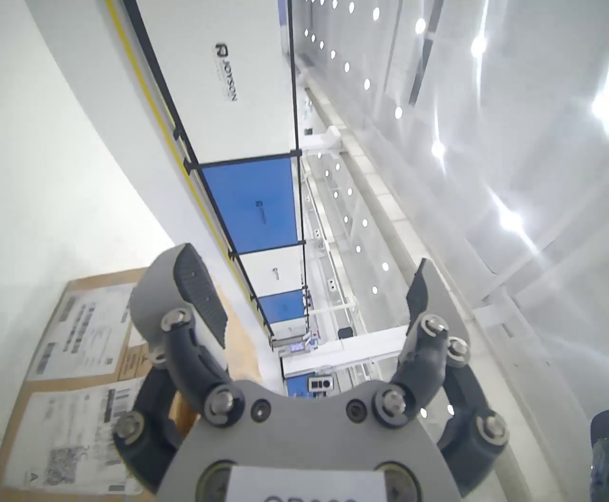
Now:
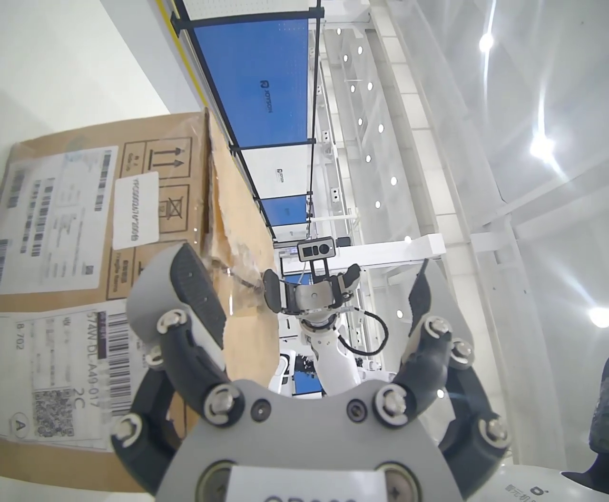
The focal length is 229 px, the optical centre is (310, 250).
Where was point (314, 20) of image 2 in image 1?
[294, 157]
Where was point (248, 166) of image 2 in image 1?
[246, 268]
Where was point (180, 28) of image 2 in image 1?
[191, 169]
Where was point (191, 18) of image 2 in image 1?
[200, 162]
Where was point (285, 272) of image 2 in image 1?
[286, 373]
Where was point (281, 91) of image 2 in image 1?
[273, 207]
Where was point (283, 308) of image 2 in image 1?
hidden
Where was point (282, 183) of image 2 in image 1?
[278, 281]
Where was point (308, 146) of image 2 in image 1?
[299, 247]
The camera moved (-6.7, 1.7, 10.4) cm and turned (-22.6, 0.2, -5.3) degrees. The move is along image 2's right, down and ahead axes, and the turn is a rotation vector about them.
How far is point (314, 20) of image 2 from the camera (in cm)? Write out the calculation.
Same point in image 1: (294, 157)
Lens distortion: too large to triangulate
Estimated depth ≈ 170.8 cm
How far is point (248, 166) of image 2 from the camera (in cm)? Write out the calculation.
Same point in image 1: (246, 268)
Lens distortion: small
With the camera's turn undone = (246, 268) rotated by (22.6, -0.2, 5.3) degrees = (245, 169)
Disparity in x = 245 - 248 = -3 px, too small to triangulate
Estimated depth ≈ 329.7 cm
